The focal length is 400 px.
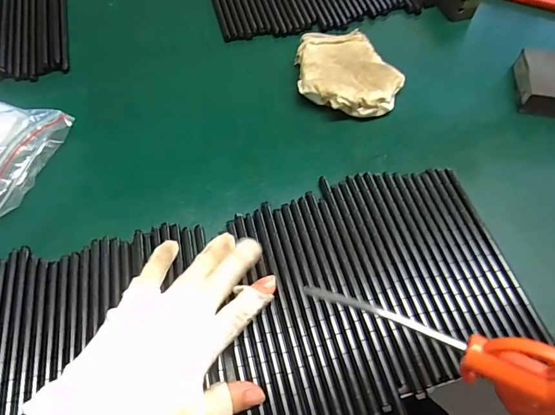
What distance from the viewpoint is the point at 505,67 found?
0.432 m

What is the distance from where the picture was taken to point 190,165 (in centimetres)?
36.7

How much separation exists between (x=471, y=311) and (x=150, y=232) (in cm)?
25.4

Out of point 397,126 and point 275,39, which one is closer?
point 397,126

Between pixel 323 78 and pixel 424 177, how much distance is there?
0.133 m

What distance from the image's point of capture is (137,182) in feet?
1.178

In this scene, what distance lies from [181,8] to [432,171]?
1.156 ft

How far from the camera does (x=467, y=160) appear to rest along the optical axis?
0.364m

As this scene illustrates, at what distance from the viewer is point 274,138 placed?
14.81 inches

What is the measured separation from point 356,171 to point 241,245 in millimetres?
128

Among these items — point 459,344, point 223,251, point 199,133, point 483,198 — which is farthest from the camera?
point 199,133

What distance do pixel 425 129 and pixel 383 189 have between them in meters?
0.096

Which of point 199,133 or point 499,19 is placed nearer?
point 199,133

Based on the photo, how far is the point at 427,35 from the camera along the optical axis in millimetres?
463

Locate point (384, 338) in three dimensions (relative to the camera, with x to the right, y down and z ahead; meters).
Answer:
(0.077, 0.094, 0.282)

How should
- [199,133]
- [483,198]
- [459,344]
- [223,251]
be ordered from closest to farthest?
1. [459,344]
2. [223,251]
3. [483,198]
4. [199,133]

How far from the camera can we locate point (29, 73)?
1.363 ft

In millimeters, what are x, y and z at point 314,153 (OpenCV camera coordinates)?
(34, -50, 364)

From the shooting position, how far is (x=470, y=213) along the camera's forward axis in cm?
33.0

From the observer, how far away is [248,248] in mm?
301

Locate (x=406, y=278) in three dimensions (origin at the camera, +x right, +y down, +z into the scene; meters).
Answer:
(0.099, 0.055, 0.303)

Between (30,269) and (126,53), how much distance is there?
260mm

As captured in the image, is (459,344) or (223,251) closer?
(459,344)
